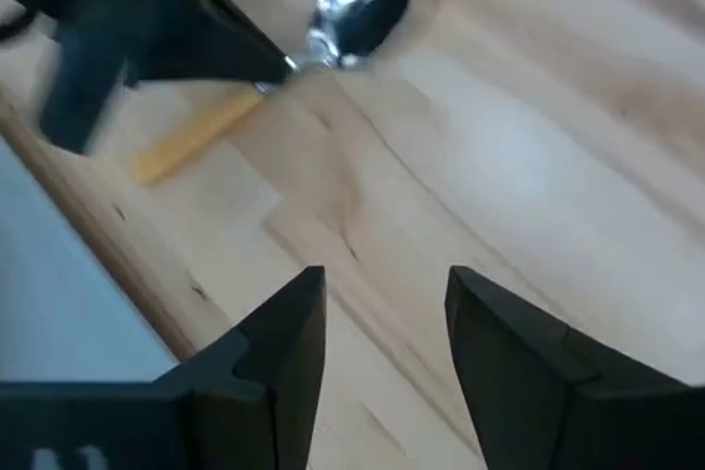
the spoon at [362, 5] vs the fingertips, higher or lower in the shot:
Higher
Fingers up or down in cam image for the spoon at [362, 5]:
Up
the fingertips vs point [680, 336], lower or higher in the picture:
Higher
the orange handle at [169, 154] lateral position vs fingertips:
Left by 11.6 cm
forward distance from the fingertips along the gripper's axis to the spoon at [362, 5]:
16.7 cm
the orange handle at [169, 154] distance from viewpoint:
29.4 cm
